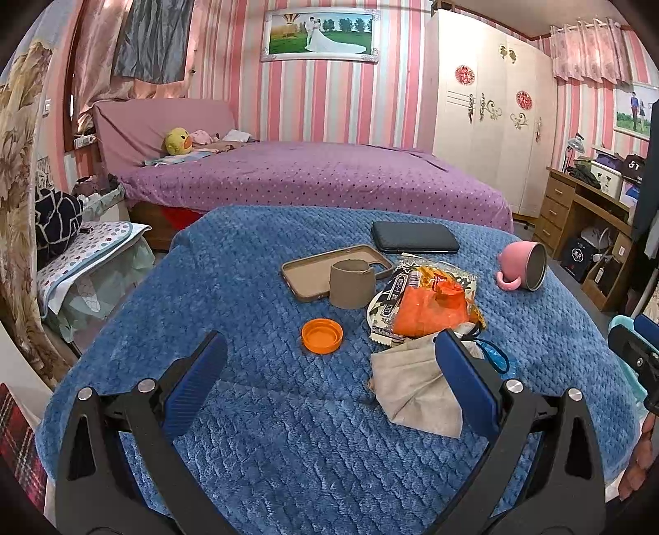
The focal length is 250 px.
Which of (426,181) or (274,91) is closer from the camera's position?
(426,181)

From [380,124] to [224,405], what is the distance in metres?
2.96

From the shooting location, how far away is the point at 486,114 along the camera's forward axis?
1812 mm

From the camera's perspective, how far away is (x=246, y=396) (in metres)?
0.17

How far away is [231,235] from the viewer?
0.41m

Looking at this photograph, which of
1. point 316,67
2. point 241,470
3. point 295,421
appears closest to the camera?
point 241,470

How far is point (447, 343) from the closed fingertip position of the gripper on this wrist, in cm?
6.1

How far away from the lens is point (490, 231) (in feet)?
1.57

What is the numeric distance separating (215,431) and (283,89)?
10.150 ft

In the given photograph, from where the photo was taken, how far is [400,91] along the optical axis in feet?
7.55

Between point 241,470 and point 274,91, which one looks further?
point 274,91

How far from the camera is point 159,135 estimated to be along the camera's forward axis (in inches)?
54.69

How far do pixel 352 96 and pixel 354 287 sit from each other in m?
2.83

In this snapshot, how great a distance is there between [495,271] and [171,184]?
130.8cm

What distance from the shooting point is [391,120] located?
2493 mm

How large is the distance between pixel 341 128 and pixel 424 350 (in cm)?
289.1

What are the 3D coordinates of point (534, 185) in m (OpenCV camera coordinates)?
(2.270, -0.849, 2.048)

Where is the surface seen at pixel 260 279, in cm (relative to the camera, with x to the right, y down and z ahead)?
(-8.8, 2.2, 31.8)

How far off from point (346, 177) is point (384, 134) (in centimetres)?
199.6

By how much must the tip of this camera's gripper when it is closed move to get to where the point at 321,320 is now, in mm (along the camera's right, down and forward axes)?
(-8, 25, 129)

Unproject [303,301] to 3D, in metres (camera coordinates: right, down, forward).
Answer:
(-0.030, 0.045, 0.292)

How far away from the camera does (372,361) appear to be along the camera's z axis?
181 mm

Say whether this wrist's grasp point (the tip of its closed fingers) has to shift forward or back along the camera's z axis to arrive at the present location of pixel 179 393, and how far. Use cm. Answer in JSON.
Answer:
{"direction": "back", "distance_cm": 6.8}

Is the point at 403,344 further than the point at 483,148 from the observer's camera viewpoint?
No

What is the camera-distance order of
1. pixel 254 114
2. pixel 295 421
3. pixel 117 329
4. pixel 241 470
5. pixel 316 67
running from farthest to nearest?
1. pixel 254 114
2. pixel 316 67
3. pixel 117 329
4. pixel 295 421
5. pixel 241 470

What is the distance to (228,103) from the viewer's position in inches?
96.59

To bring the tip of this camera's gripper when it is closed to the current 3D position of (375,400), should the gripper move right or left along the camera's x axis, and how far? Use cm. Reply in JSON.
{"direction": "right", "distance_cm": 3.9}
